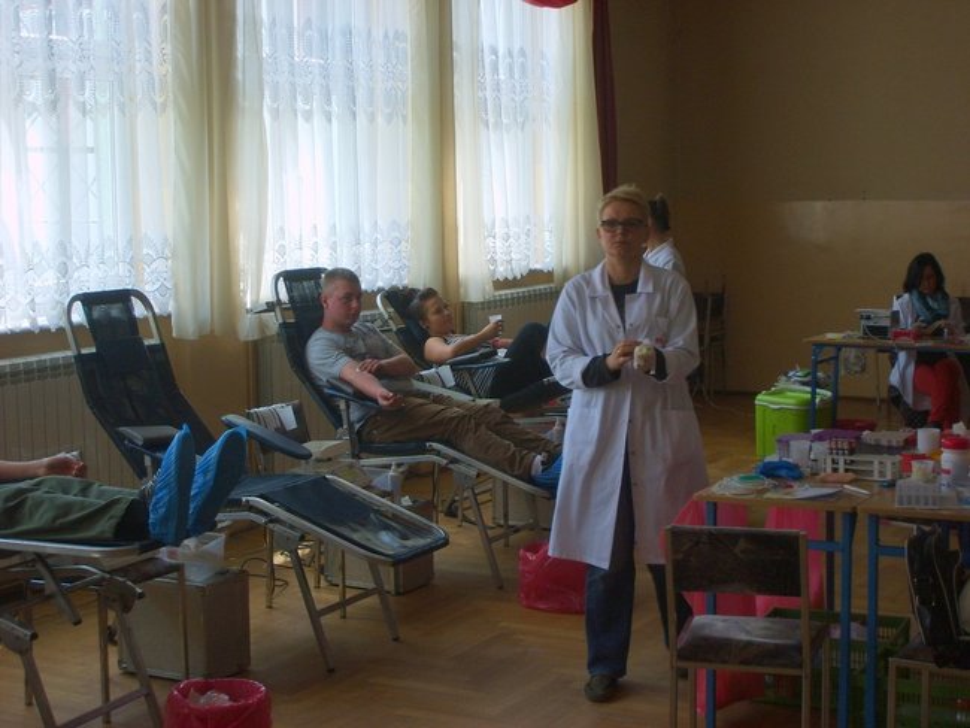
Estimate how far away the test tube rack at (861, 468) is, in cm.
556.0
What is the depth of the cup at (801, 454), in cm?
569.5
